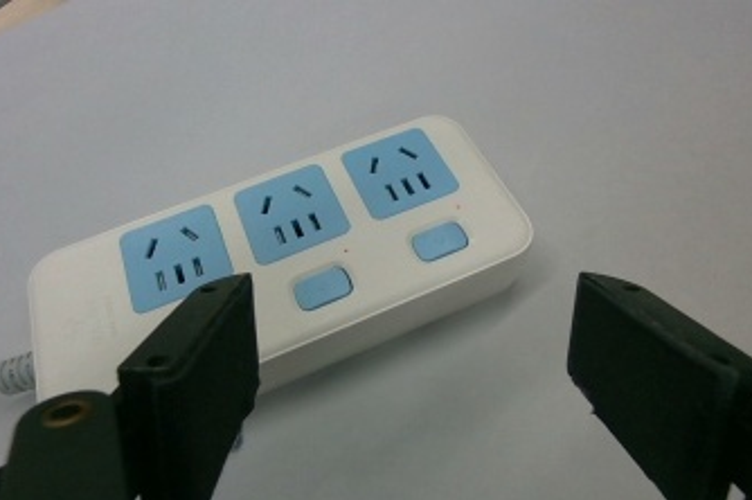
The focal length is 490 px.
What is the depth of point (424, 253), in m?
0.164
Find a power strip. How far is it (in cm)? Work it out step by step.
Position in the image: (377, 235)
Edge pixels: (239, 185), (306, 372)
Span in pixels = sqrt((306 - 239)^2 + (372 - 185)^2) = 199 px
Actual span: about 7.2 cm
Distance = focal length * actual span / span in pixels = 490 * 7.2 / 199 = 17.7 cm
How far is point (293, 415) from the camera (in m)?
0.169
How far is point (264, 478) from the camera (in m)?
0.160
